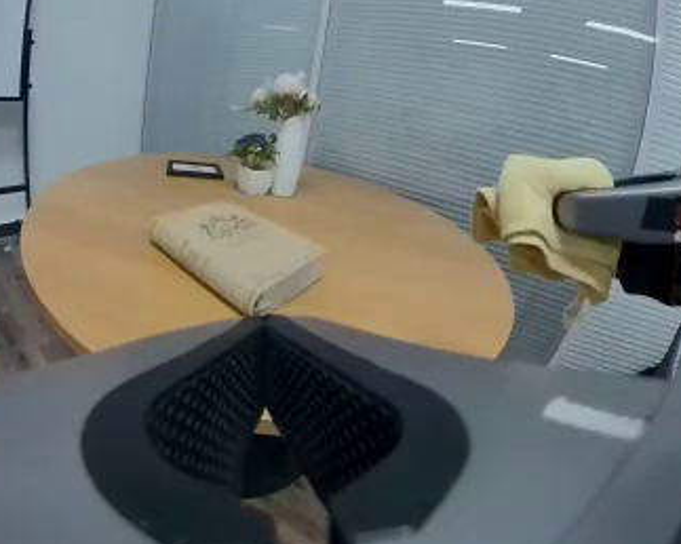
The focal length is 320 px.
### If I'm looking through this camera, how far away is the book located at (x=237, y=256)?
39.9 cm

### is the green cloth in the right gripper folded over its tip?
The cloth is yellow, not green.

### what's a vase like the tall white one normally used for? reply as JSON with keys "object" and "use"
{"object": "vase", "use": "holding and displaying flowers"}

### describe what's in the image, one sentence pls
A wrist camera view past a dark gripper shows a rounded wooden table with a thick book, flowers, a small potted plant and a flat black-framed item on it, while another gripper on the right holds a yellow cloth.

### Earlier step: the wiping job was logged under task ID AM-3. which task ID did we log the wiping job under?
The wiping job was logged under task ID AM-3.

